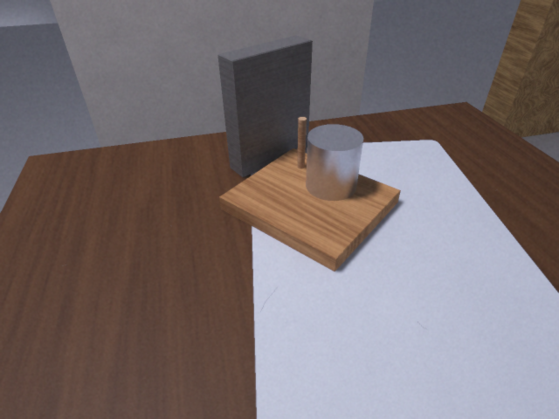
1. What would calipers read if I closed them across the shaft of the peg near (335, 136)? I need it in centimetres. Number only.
4.6
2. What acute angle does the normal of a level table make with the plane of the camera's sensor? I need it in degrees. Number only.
39
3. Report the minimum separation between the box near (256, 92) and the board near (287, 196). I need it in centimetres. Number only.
0.5
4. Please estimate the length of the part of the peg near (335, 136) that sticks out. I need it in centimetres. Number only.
5.0
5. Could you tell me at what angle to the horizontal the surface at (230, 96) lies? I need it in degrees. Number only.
90
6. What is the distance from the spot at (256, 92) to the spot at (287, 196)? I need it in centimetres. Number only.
9.9
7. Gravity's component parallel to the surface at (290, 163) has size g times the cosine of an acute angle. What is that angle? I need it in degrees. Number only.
90
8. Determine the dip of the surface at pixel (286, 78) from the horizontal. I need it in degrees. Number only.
90
